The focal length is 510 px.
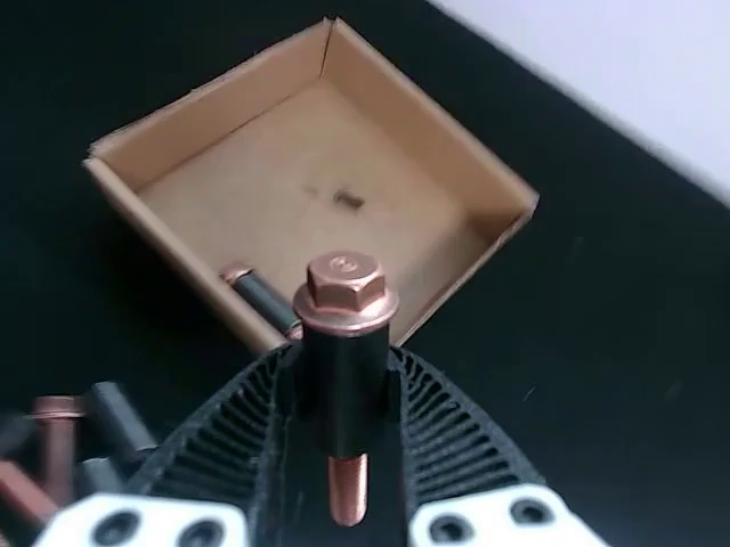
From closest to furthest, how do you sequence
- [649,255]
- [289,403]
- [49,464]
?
[289,403] → [49,464] → [649,255]

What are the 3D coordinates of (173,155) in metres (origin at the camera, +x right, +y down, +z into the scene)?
(-0.106, -0.062, 0.269)

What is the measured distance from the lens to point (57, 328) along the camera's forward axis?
236mm

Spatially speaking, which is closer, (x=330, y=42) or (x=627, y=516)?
(x=627, y=516)

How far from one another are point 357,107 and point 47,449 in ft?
0.80

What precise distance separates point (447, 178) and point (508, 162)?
0.187 feet

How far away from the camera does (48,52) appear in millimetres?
293

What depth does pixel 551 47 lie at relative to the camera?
0.37 m

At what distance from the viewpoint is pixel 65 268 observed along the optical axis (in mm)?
248

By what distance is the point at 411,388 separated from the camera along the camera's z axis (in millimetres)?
114

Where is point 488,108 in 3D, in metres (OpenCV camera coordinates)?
(0.076, -0.113, 0.352)

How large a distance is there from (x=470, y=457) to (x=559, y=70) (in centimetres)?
35.6

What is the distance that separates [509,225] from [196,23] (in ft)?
0.76

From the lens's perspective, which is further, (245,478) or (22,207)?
(22,207)

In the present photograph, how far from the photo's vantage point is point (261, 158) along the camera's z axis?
0.30 metres

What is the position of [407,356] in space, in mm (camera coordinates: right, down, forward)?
(7, 20, 126)

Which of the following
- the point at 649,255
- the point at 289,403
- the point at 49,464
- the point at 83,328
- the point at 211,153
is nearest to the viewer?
the point at 289,403

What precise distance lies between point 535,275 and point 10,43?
0.33 meters

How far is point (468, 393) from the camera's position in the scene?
0.885ft

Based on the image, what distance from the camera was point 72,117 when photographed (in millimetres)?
280

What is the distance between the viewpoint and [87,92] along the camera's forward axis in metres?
0.29

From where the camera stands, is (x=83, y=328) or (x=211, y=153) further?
(x=211, y=153)

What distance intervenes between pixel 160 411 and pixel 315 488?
78 mm
